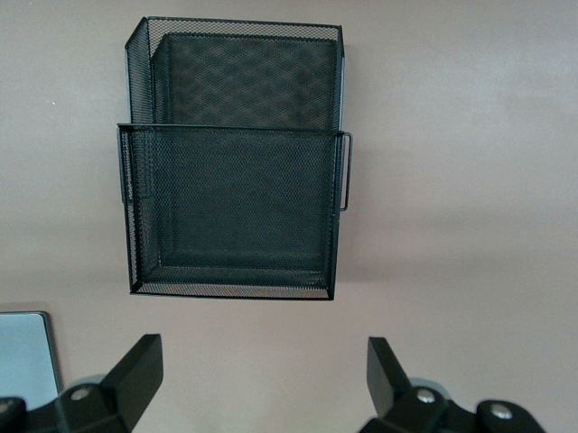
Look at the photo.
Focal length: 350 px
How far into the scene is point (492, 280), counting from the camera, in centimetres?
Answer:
Its depth is about 57 centimetres.
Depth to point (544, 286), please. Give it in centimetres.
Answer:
It's 58 centimetres away.
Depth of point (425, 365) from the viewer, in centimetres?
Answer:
Around 61 centimetres.
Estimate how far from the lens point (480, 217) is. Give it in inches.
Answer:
22 inches, roughly.
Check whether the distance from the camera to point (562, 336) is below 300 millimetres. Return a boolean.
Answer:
False
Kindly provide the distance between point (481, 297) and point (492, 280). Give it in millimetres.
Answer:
Approximately 32 millimetres.
